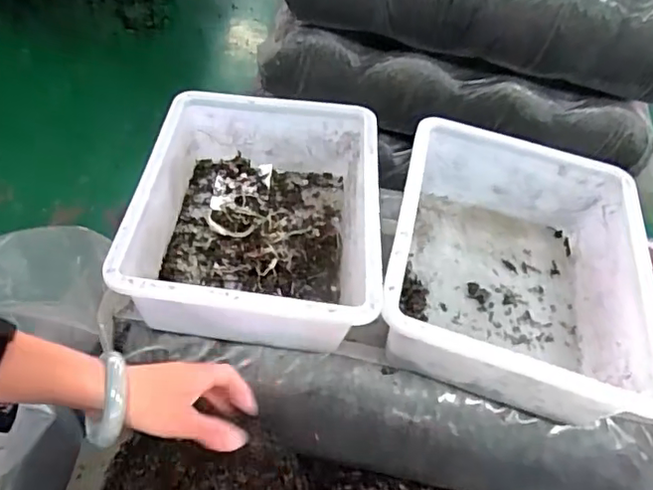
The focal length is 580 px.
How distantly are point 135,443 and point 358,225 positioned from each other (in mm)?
348

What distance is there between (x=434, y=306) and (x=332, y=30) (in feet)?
2.139

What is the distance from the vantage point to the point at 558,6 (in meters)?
1.118

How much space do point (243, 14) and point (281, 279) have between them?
7.323 ft

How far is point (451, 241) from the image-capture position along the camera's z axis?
2.654 ft

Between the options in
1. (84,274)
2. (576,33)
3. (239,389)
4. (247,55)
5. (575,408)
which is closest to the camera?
(239,389)

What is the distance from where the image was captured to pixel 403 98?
123.5 cm

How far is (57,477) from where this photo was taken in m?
1.009

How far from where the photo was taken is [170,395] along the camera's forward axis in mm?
465

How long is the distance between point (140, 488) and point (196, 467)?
0.058 meters

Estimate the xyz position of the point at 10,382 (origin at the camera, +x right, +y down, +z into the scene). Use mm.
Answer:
(-226, 99, 394)

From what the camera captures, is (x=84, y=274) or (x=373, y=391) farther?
(x=84, y=274)

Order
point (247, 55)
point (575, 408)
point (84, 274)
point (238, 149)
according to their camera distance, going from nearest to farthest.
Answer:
point (575, 408)
point (238, 149)
point (84, 274)
point (247, 55)

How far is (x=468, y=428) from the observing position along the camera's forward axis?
67.6 cm

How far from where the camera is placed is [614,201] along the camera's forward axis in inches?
31.80

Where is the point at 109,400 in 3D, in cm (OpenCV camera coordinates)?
(-16.4, 11.7, 42.7)

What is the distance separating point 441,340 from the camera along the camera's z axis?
1.871ft

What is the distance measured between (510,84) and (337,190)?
1.827 feet

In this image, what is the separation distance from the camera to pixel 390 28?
1.203 metres

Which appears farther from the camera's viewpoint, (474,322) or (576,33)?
(576,33)

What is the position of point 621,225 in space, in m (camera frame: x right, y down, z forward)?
(0.367, -0.027, 0.785)

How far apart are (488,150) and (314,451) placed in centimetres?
45.6
